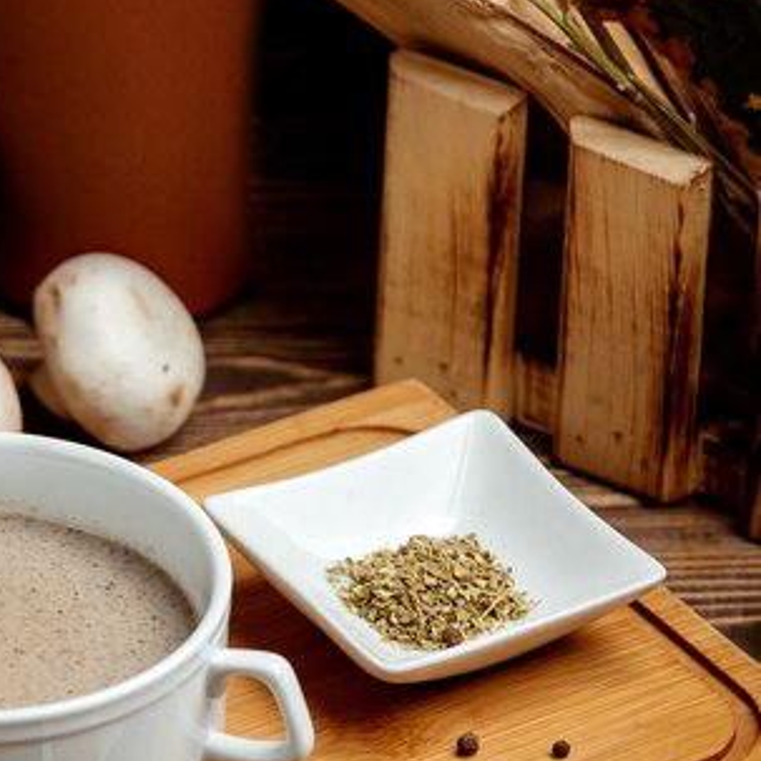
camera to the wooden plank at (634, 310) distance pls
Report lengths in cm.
107.1 cm or so.
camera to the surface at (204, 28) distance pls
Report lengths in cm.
114.2 cm or so.
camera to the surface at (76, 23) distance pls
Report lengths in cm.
113.2 cm or so.
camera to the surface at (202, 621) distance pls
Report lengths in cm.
88.5 cm or so.
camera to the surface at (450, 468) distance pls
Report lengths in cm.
101.5 cm or so.
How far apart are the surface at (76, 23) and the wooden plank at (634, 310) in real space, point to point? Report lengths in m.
My estimate is 0.191 m.
